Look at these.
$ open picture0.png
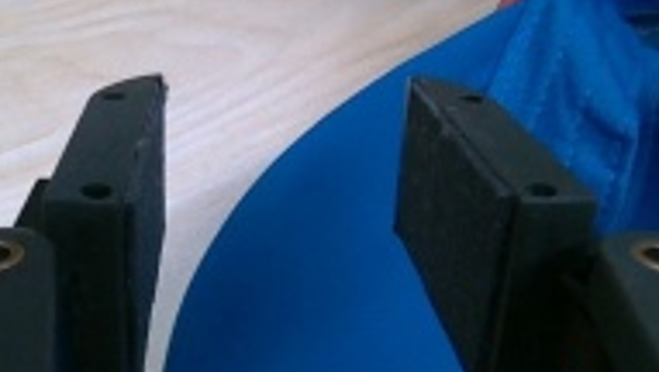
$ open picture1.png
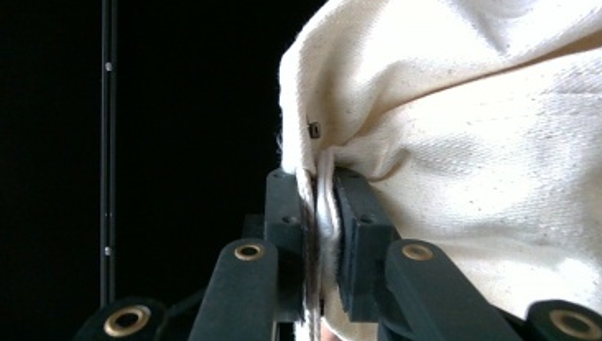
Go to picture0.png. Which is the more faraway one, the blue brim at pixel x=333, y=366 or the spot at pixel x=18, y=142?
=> The spot at pixel x=18, y=142.
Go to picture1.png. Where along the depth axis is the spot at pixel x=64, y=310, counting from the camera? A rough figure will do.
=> 1016 mm.
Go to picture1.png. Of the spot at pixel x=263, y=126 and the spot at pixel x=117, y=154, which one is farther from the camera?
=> The spot at pixel x=263, y=126.
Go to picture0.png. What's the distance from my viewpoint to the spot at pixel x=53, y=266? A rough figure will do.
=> 71 mm.
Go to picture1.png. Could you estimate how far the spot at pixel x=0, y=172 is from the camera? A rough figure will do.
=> 918 mm.
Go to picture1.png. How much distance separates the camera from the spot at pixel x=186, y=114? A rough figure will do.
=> 1144 mm.
